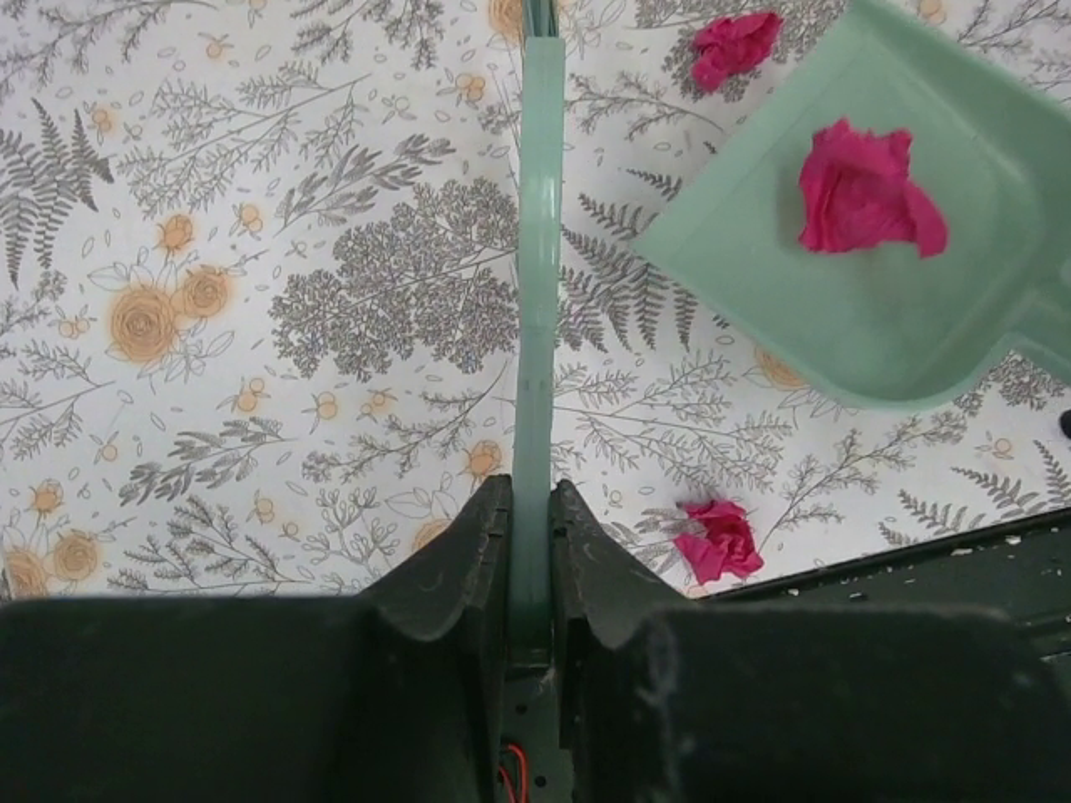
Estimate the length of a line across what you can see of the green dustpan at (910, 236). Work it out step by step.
Physical size ≈ 13.4 cm
Endpoints: (805, 376), (1023, 87)
Apparent size = √((1023 − 805)² + (376 − 87)²) = 362 px
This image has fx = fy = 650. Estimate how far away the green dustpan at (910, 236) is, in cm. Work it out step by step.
Distance = focal length × physical size ÷ apparent size = 650 × 13.4 ÷ 362 = 24.1 cm
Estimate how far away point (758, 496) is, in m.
0.343
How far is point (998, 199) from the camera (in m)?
0.255
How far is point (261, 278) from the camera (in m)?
0.367
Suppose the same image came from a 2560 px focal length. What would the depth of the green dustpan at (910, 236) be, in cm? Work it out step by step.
Distance = focal length × physical size ÷ apparent size = 2560 × 13.4 ÷ 362 = 94.8 cm
